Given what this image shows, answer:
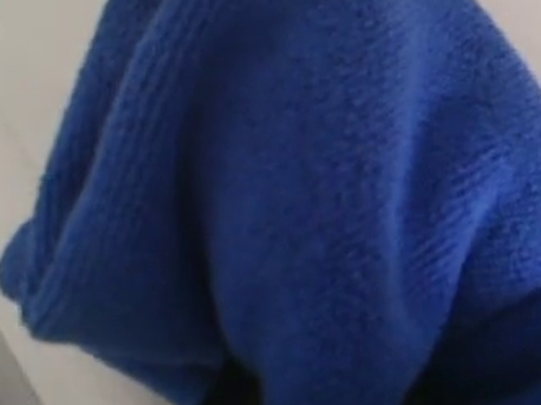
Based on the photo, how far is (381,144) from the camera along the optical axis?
0.103 metres

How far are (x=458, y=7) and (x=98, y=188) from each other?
5.8cm

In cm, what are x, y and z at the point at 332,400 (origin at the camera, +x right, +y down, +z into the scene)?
(0.8, 2.5, 10.1)

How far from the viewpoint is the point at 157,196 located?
0.363ft

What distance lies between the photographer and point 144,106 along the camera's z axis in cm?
10.7

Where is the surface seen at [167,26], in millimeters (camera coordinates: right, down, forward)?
(-13, -23, 106)

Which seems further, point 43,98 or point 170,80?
point 43,98

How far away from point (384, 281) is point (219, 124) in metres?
0.031

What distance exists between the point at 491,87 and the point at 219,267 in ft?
0.154

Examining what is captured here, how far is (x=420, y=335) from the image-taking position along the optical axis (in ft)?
0.347

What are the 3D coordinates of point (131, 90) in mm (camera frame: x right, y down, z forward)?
(-18, -15, 108)

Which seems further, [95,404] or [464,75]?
[95,404]

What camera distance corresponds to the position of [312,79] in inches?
4.13

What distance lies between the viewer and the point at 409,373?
10.4 cm

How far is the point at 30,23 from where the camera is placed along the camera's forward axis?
16.9cm

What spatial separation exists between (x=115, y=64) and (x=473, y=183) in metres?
0.053

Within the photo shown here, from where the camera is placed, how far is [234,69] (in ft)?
0.357

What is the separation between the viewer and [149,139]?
10.8 cm
